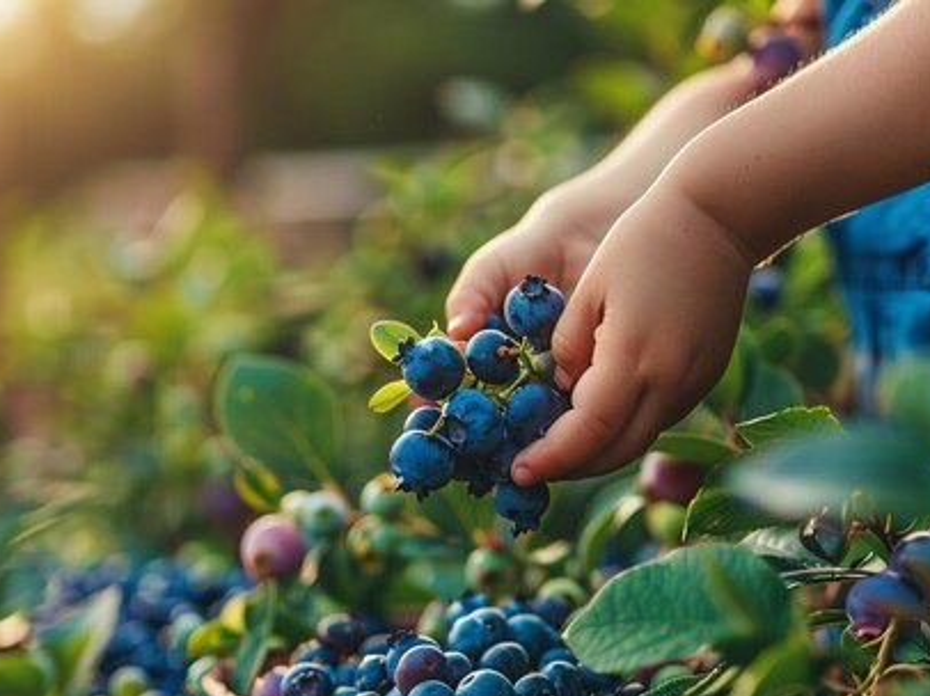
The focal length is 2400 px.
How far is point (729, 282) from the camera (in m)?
0.635
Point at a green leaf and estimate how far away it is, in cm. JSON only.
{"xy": [841, 475], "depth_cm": 47.3}
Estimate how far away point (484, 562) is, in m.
0.780
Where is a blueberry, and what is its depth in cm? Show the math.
Location: (880, 603)
Edges: (846, 612), (919, 596)
Apparent span = √((919 - 846)² + (612 - 596)²) = 75 px
Actual span ≈ 1.8 cm
Depth = focal length × actual span / apparent span = 2400 × 1.8 / 75 = 57.6 cm
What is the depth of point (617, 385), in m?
0.627
